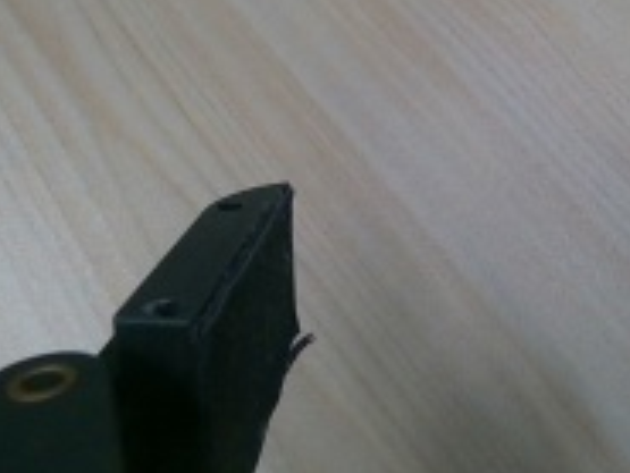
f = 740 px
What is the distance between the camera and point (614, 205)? Somewhere near 142mm.
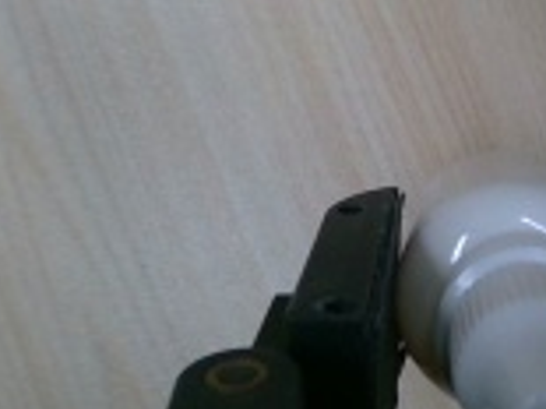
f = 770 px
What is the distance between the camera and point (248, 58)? Somewhere near 161mm.
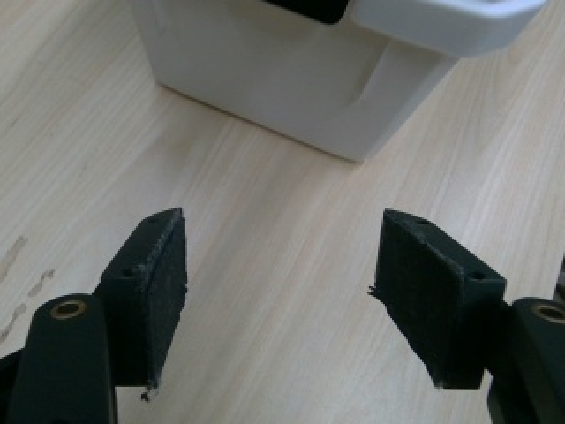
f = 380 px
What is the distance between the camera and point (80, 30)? Somewhere near 261mm.
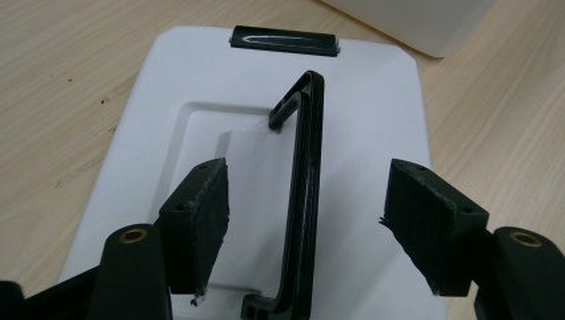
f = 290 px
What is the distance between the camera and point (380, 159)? Somewhere near 159mm.
